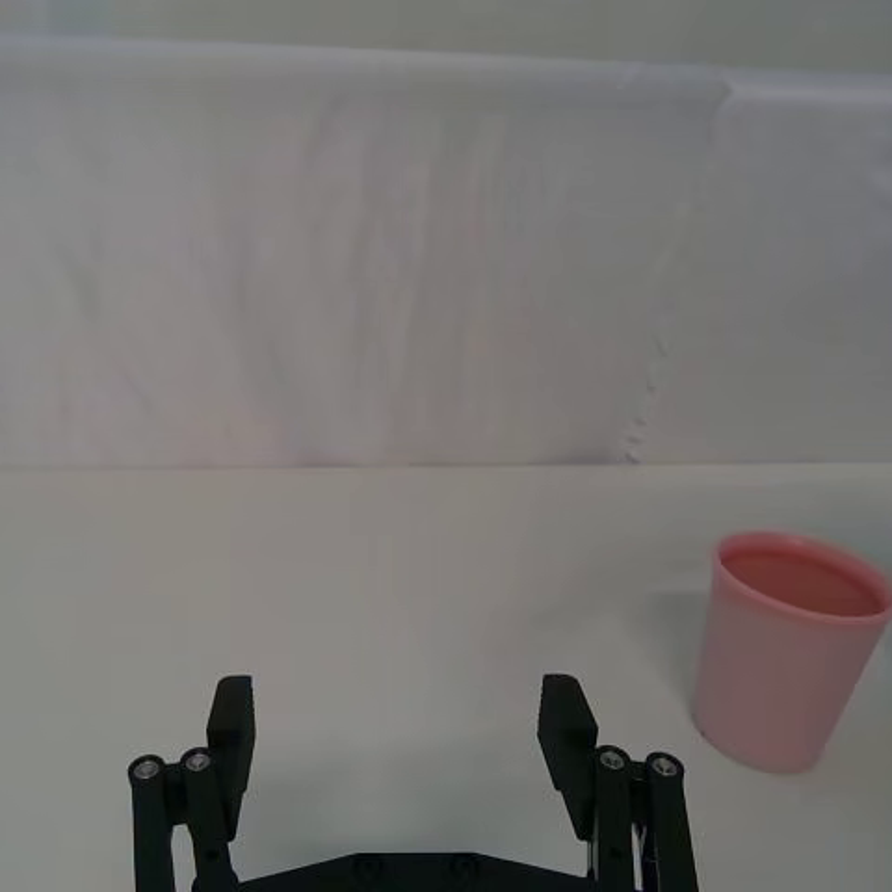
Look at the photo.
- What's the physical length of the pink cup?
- 10.7 centimeters
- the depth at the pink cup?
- 30.5 centimeters
